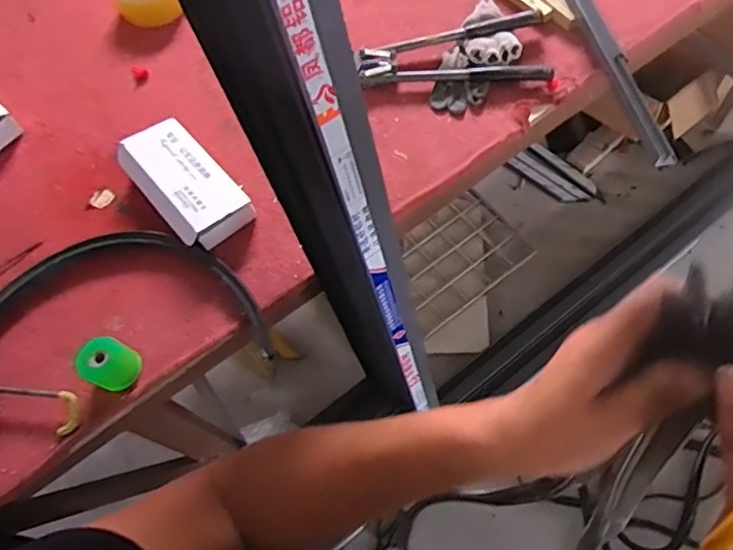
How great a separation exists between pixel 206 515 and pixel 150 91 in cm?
90.6

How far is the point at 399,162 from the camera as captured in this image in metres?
0.922

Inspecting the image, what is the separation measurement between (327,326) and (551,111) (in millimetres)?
900

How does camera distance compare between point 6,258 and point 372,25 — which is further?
point 372,25

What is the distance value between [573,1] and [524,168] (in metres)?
0.824

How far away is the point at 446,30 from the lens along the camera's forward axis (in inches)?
40.99

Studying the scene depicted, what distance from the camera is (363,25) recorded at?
104.5 cm

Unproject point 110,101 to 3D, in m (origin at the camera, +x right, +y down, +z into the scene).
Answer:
(-0.450, -0.307, 1.075)

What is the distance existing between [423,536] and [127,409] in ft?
2.949

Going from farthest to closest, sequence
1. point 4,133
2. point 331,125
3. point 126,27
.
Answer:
point 126,27 → point 4,133 → point 331,125

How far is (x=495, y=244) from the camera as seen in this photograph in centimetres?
169.2

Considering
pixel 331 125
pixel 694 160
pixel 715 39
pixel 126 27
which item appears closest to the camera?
pixel 331 125

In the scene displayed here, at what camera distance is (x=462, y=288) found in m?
1.636

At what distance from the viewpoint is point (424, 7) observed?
1061mm

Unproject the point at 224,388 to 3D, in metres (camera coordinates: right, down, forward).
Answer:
(-0.383, 0.308, 1.626)

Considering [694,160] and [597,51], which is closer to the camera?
[597,51]

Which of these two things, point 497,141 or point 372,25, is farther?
point 372,25

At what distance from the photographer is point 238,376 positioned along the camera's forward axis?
1629 millimetres

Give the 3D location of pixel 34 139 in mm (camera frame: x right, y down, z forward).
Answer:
(-561, -230, 1043)

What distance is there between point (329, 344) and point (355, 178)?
1.122m

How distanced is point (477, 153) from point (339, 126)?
464mm

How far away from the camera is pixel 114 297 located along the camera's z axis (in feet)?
2.885

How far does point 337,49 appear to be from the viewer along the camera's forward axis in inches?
17.66
